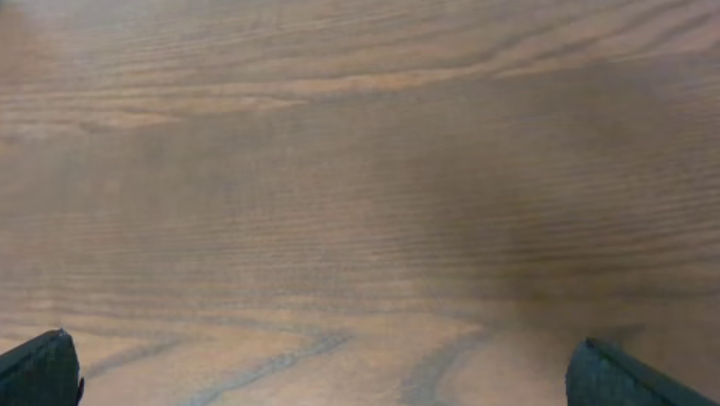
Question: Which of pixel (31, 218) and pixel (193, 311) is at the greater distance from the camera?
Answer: I think pixel (31, 218).

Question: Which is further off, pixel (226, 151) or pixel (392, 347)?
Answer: It would be pixel (226, 151).

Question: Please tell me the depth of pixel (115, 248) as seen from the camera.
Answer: It's roughly 14.2 inches from the lens.

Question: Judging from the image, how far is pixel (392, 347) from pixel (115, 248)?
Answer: 8.4 inches or so.

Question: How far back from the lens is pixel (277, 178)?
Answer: It's 14.3 inches away.

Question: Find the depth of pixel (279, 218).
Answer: Around 13.7 inches.

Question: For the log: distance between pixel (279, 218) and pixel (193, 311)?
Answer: About 3.3 inches.

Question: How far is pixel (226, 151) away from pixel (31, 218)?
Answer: Best guess: 6.7 inches.

